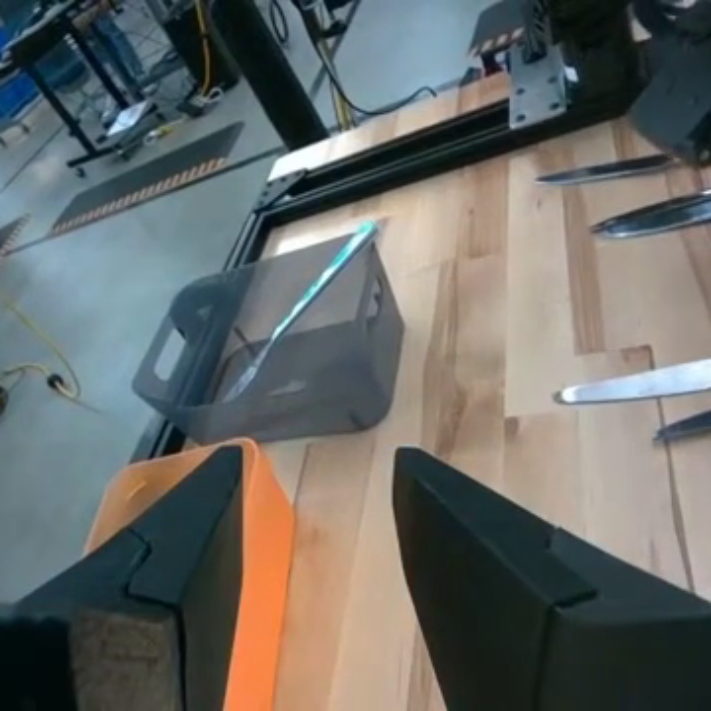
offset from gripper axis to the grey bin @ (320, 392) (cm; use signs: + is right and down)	[+3.0, +11.8]
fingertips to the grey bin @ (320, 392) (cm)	34.2
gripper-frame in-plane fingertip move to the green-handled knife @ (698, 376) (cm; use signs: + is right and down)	[+23.7, +7.6]
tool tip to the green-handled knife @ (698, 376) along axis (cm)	24.1
